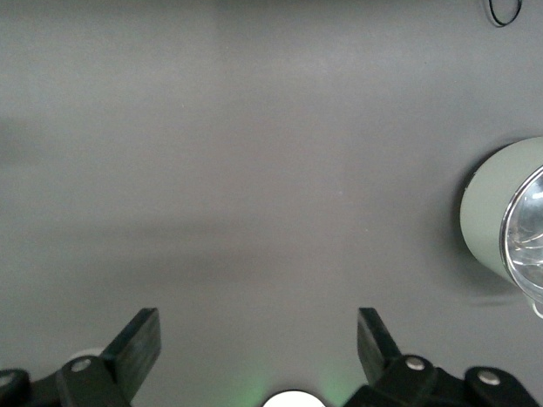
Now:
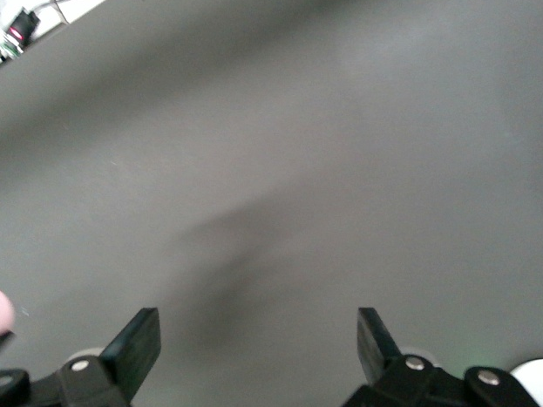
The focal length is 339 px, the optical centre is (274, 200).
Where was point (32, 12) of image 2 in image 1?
out of view
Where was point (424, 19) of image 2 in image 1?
[305, 57]
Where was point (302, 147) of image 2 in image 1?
[152, 127]
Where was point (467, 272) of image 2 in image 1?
[265, 299]
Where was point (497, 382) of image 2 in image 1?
on the gripper
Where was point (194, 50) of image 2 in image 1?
out of view
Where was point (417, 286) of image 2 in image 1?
[218, 296]
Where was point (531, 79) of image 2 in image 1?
[375, 153]
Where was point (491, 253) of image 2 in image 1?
[291, 290]
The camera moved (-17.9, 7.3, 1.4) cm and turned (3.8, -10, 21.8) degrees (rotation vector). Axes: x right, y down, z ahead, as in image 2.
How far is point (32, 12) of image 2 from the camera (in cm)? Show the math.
Same point in image 1: out of view, so can't triangulate
Estimated depth ≈ 58.3 cm
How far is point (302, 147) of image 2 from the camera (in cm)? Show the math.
Same point in image 1: (152, 127)
Lens distortion: small
With the camera's turn undone = (152, 127) rotated by (-3.8, 10, -21.8) degrees = (202, 189)
Disparity in x = 202 - 302 = -100 px
Pixels from centre = 202 - 274 = -72 px
Depth = (focal length · move right - pixels from centre · move ahead) / disparity = (339 · (-17.9) - (-72) · 1.4) / (-100) = (-6068.1 - (-100.8)) / (-100) = -5967.3 / (-100) = 59.7 cm
